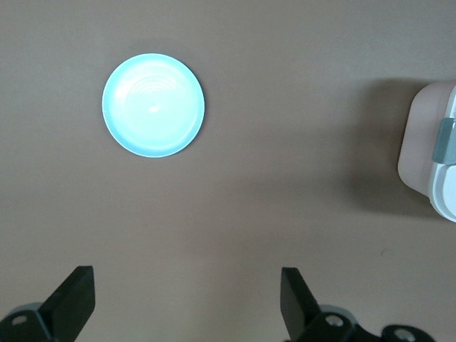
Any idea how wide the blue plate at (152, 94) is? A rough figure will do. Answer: About 18cm
